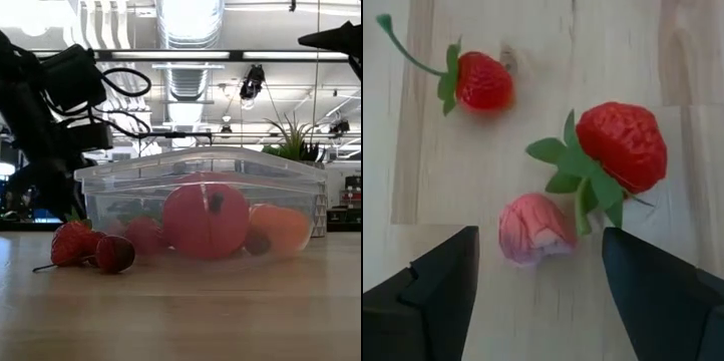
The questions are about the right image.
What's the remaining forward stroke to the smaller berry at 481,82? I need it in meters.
0.032 m

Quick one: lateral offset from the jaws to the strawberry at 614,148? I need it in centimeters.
right 2.1 cm

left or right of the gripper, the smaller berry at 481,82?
left

